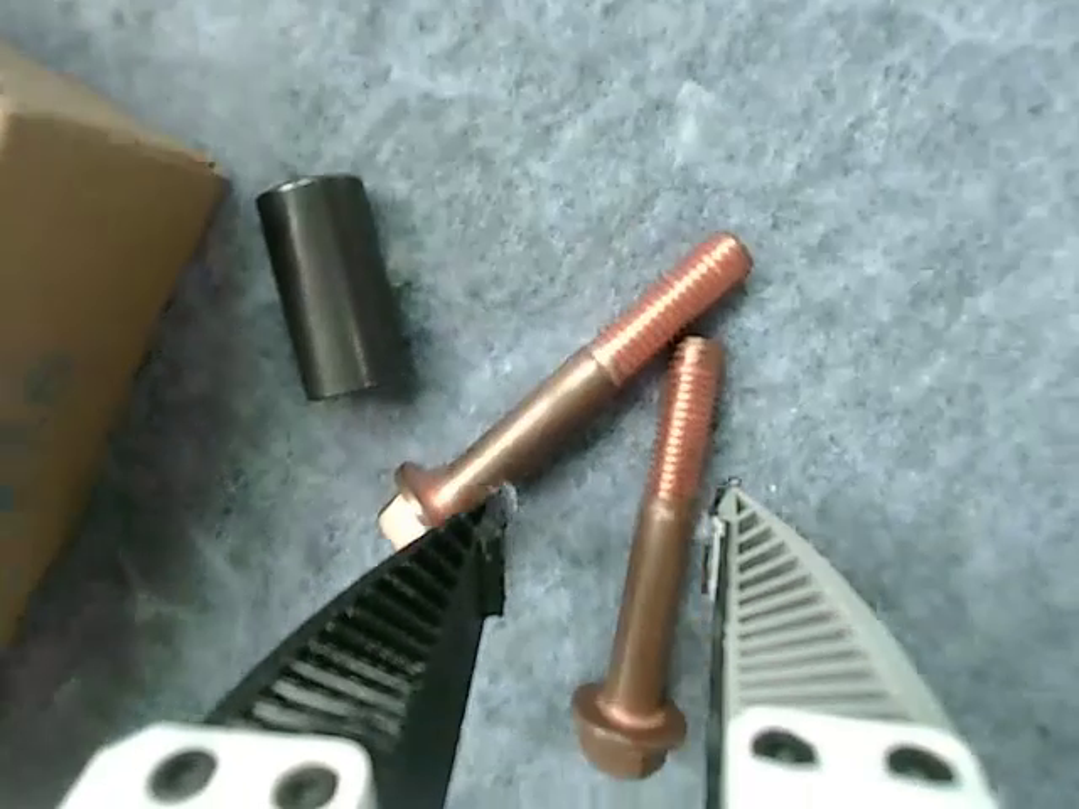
How much length does the short black cylindrical metal sleeve at pixel x=329, y=289 have in cm? No need to be exact.
3

Can I get the width of the short black cylindrical metal sleeve at pixel x=329, y=289 in cm? No need to be exact.
2

So how far away from us is the open brown cardboard box at pixel x=69, y=305 in this picture in cm? No need to be exact.
11

Estimate the real-world distance between the open brown cardboard box at pixel x=69, y=305 and the grey carpet-covered tabletop at pixel x=875, y=203. Answer in cm. No need to be exact.
13

